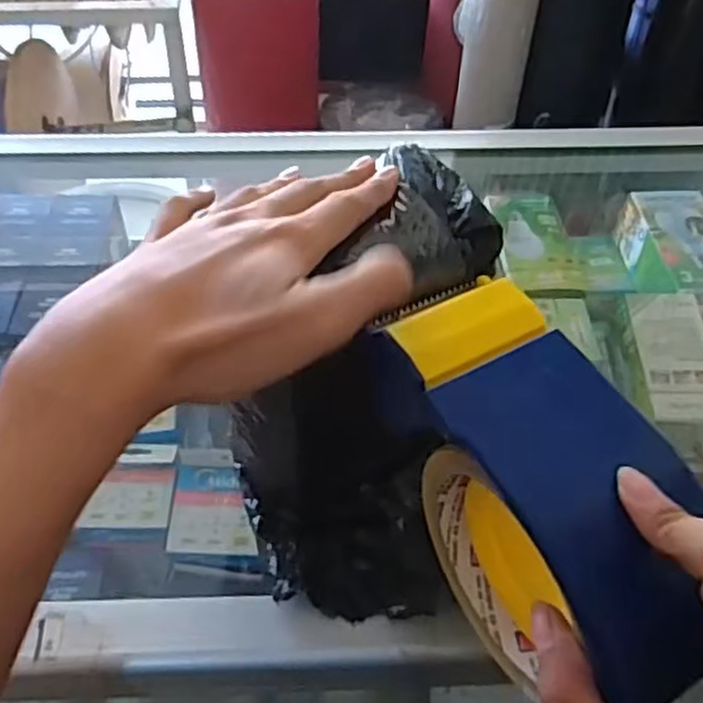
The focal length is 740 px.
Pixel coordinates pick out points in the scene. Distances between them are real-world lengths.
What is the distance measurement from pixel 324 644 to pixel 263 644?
0.03 m

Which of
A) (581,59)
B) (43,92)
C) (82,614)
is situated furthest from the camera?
(581,59)

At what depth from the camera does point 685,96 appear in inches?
55.13

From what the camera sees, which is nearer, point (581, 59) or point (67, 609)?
point (67, 609)

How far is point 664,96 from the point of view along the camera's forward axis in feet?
4.62

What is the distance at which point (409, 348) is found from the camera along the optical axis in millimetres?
261

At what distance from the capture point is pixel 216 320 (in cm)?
21.0

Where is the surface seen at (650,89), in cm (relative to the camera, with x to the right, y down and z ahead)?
(58.6, -51.6, 142.0)

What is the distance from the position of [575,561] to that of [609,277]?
19.16 inches

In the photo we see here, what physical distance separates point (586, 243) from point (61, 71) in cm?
107.7

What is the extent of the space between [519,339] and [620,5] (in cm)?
139.8

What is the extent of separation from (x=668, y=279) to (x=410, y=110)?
1084mm

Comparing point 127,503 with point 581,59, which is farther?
point 581,59

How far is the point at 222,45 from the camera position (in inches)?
53.75

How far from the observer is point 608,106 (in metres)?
1.66

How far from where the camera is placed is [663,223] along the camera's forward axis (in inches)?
24.78

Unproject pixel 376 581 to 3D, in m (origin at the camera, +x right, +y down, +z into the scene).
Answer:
(0.011, 0.102, 0.358)

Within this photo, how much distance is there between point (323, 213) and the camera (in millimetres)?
266

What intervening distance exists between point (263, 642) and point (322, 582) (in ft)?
0.12

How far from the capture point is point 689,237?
61.9 centimetres

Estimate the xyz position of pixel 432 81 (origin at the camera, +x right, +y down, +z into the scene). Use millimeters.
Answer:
(176, -586, 1555)

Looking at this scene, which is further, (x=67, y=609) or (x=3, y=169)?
(x=3, y=169)

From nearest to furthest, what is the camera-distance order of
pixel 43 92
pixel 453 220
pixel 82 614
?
1. pixel 453 220
2. pixel 82 614
3. pixel 43 92
